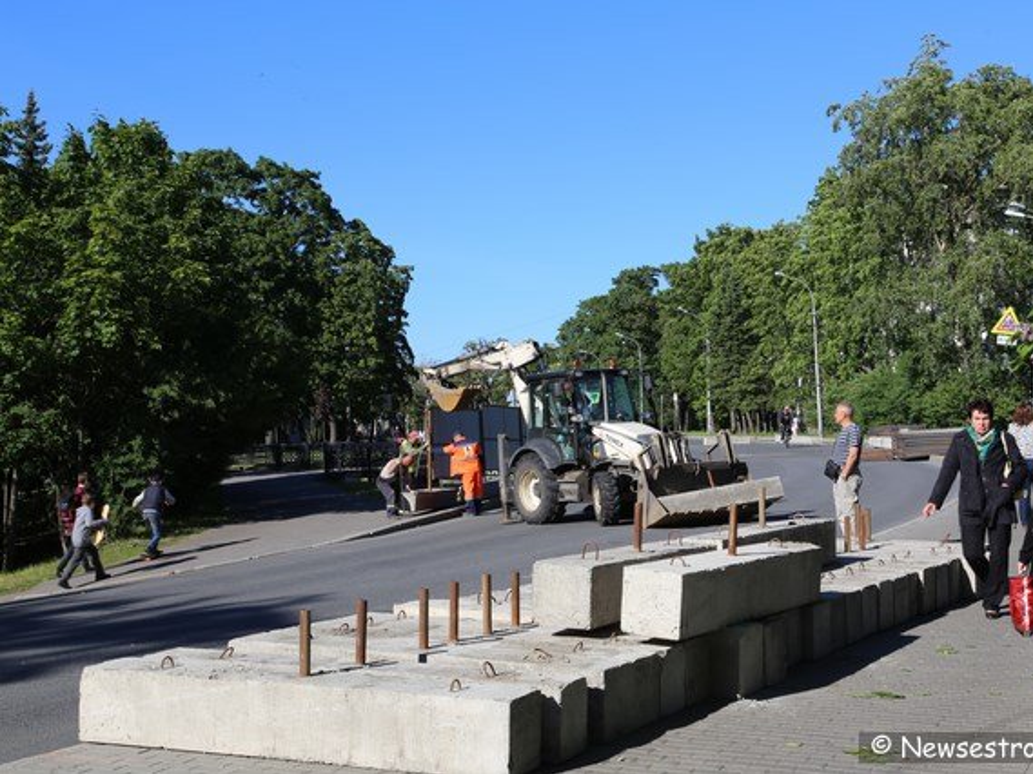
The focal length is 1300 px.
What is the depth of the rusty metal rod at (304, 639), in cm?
689.8
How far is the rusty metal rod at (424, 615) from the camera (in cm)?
798.4
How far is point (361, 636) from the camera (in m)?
7.434
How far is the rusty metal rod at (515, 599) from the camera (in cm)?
893.0
